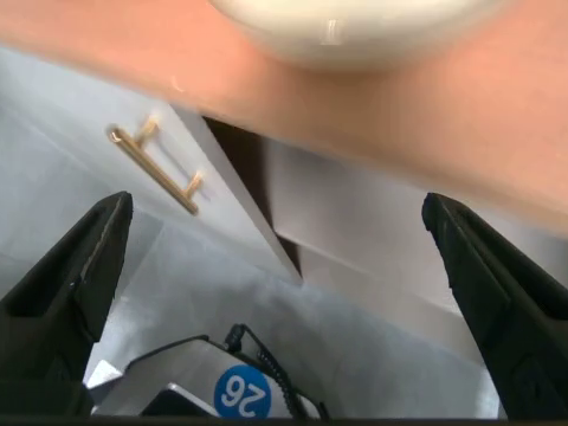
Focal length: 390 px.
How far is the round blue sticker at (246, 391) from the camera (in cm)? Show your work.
Physical size ≈ 9.6 cm
Opposite edges: (215, 391), (270, 391)
Size in the image = 270 − 215 = 55 px
Distance from the camera = focal length × physical size ÷ size in the image = 390 × 9.6 ÷ 55 = 68.1 cm
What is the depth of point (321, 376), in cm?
81.5
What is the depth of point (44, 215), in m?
0.708
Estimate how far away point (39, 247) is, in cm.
72.9
